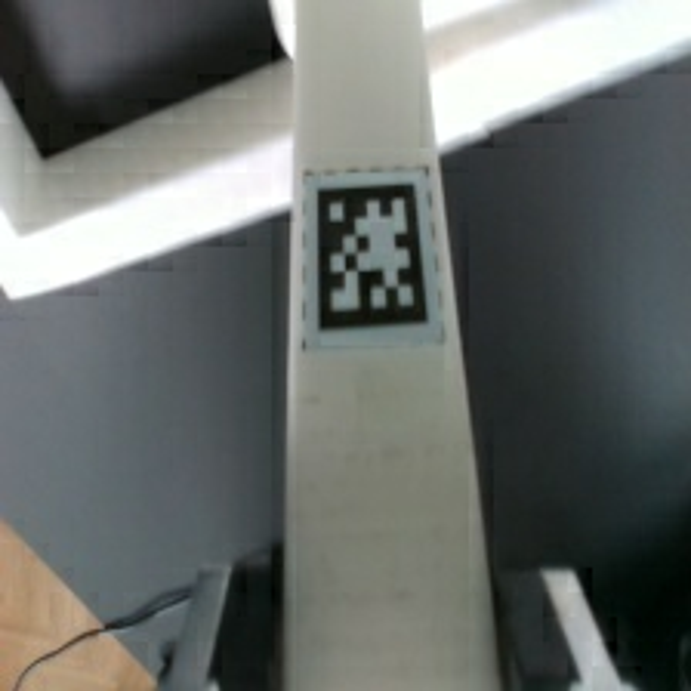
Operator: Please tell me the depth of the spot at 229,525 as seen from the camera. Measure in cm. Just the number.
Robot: 39.3
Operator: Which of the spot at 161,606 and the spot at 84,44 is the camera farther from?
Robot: spot at 161,606
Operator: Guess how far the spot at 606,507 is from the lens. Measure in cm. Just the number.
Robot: 42.3
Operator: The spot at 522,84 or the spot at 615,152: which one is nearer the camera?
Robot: spot at 522,84
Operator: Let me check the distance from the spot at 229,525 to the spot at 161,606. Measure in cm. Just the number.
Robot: 10.5
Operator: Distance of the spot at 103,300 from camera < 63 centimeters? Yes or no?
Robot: Yes
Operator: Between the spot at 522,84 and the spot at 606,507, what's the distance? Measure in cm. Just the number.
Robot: 30.0
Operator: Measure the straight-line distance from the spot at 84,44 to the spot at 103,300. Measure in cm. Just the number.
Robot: 9.2
